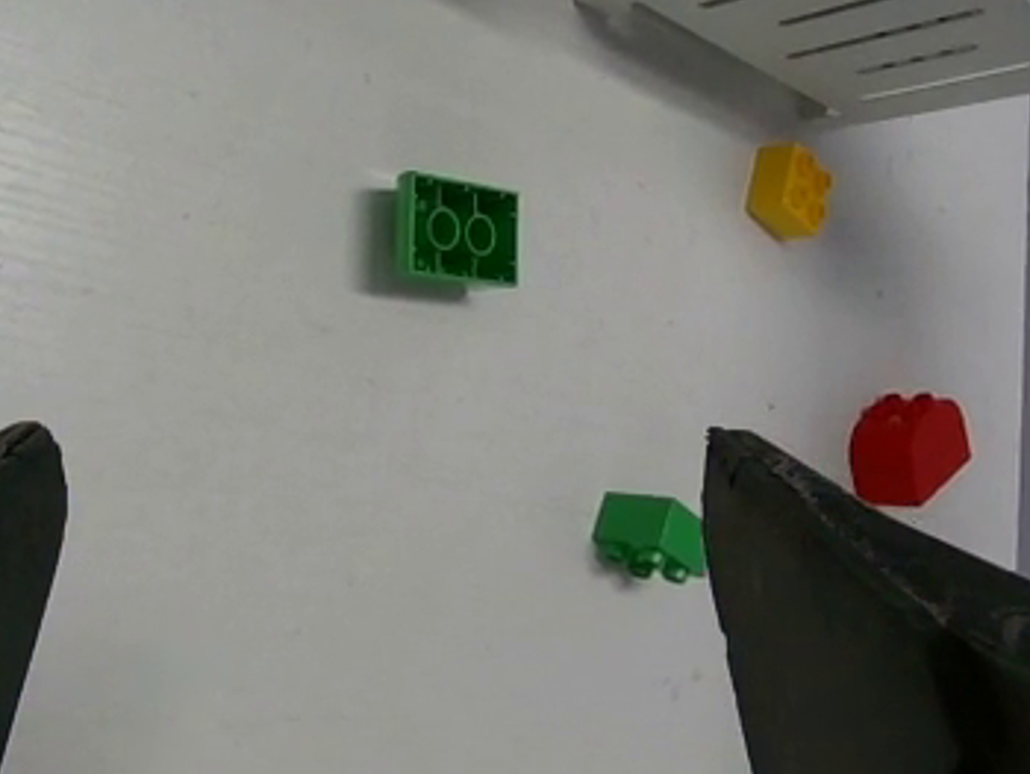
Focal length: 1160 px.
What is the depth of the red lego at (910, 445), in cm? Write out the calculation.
Real span: about 5.2 cm
Edge pixels: (910, 398), (910, 504)
Apparent span = 504 - 398 = 106 px
Depth = focal length * real span / apparent span = 1160 * 5.2 / 106 = 56.9 cm
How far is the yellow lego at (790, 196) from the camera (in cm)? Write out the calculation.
Real span: about 4.0 cm
Edge pixels: (790, 145), (790, 236)
Apparent span = 236 - 145 = 91 px
Depth = focal length * real span / apparent span = 1160 * 4.0 / 91 = 51.0 cm
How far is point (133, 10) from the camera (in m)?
0.315
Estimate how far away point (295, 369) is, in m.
0.347
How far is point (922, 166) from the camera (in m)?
0.636
